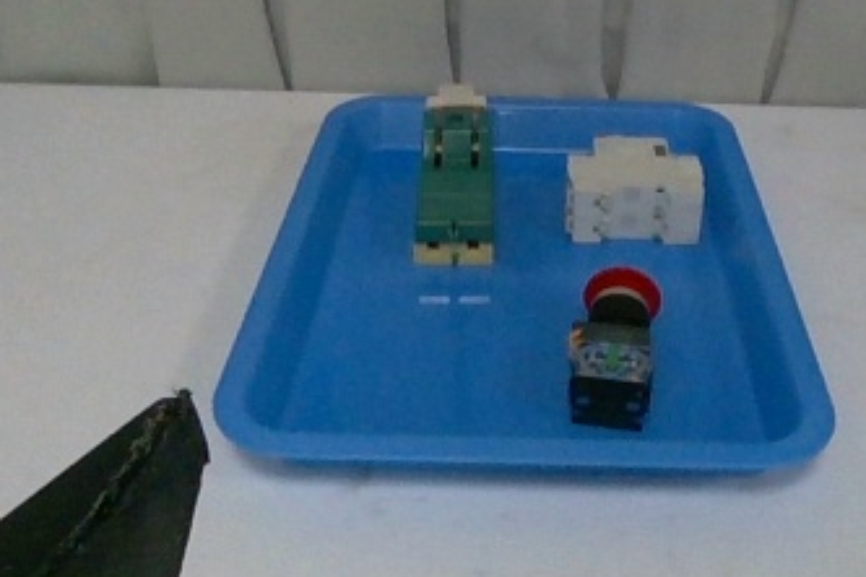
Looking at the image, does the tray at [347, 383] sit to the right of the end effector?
nope
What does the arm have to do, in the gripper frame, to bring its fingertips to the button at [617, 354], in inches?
1.5 inches right, 8.9 inches down, 11.3 inches forward
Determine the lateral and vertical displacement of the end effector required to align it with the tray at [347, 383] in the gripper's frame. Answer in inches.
3.5 inches left, 10.2 inches down
